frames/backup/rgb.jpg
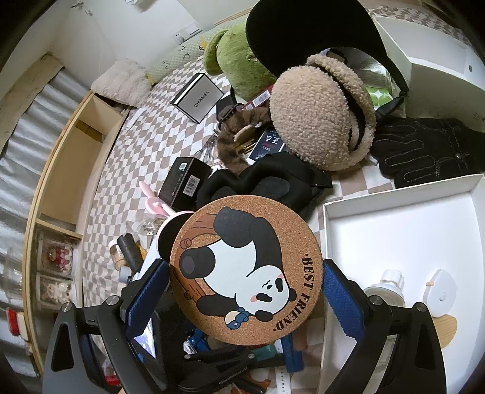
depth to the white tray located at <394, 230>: 0.18 meters.
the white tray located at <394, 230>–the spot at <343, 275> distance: 0.17 meters.
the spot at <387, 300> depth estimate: 0.14 meters.
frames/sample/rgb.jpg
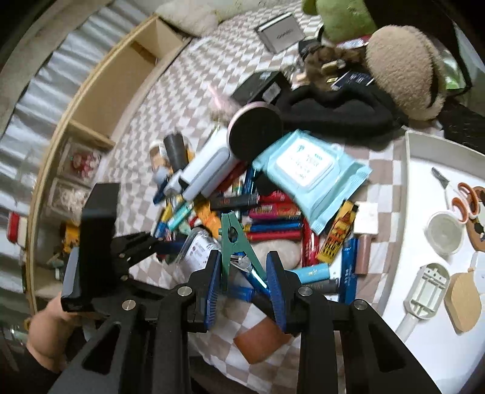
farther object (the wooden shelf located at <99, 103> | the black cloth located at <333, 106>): The wooden shelf.
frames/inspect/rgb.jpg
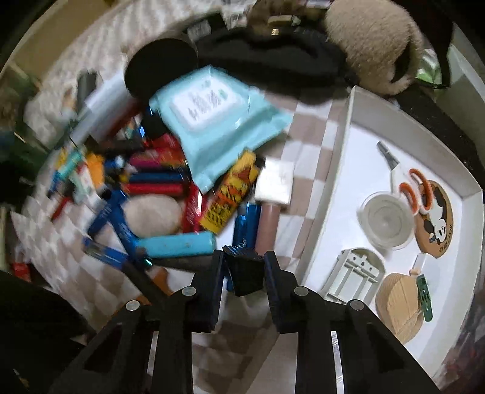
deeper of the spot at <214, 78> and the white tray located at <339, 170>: The spot at <214, 78>.
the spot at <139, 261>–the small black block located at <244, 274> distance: 0.12 meters.
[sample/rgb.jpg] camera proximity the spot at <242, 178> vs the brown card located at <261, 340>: The brown card located at <261, 340>.
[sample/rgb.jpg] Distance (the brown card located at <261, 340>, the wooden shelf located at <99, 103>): 1.10 meters.
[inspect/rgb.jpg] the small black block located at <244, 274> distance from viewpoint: 0.12 meters.
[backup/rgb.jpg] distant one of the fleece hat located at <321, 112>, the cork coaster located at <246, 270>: The fleece hat.
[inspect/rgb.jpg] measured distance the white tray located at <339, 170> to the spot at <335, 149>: 0.06 meters.
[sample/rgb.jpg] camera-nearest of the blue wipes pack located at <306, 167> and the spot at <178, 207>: The blue wipes pack located at <306, 167>.
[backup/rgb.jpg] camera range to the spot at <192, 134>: 0.46 meters.
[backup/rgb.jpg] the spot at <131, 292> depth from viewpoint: 0.07 meters.
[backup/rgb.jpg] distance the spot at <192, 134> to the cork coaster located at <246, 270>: 0.45 meters.
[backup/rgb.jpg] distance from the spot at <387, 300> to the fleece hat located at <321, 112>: 0.21 meters.
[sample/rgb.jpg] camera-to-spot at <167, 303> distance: 0.07 meters.
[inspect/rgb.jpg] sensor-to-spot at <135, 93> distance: 0.16 meters.
